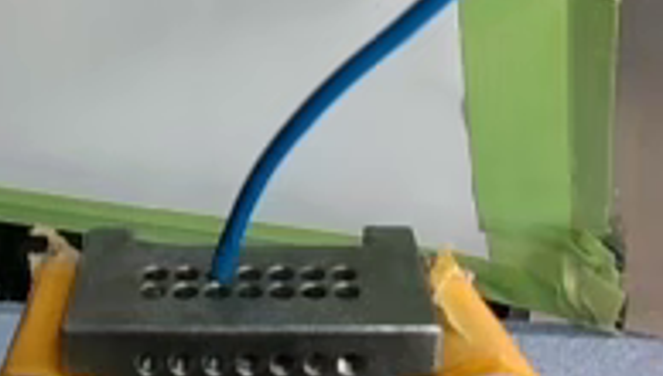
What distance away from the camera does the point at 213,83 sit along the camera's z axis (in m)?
0.37

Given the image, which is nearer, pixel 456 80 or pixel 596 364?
pixel 456 80

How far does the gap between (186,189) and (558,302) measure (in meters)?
0.15

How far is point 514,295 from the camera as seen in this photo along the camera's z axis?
40.1 cm

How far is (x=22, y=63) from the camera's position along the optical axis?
1.320 feet

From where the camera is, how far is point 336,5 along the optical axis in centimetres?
32.0

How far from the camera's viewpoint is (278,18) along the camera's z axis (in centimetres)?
33.2

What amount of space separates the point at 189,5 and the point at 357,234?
0.12 meters

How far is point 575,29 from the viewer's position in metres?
0.30

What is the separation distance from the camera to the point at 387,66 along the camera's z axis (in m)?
0.33

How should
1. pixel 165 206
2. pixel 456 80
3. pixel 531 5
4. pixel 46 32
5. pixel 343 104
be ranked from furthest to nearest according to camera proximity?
pixel 165 206 → pixel 46 32 → pixel 343 104 → pixel 456 80 → pixel 531 5

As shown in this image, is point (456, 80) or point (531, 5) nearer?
point (531, 5)

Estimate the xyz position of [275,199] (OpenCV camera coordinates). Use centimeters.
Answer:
(-2.2, 0.5, 40.1)

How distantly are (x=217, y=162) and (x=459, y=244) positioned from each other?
0.10m

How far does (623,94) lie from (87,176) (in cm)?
22.9

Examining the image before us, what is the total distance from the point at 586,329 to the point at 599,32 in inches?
5.59

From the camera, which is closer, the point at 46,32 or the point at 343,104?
the point at 343,104

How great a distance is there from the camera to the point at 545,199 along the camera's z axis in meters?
0.36

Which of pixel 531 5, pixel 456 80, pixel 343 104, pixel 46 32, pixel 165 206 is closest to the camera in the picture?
pixel 531 5

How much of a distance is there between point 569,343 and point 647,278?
47 millimetres

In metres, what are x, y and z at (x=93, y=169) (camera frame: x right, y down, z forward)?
(-0.101, -0.008, 0.431)

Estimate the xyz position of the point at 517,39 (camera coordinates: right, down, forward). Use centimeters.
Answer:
(5.4, -4.4, 30.8)

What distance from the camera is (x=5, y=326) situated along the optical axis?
43.9 centimetres
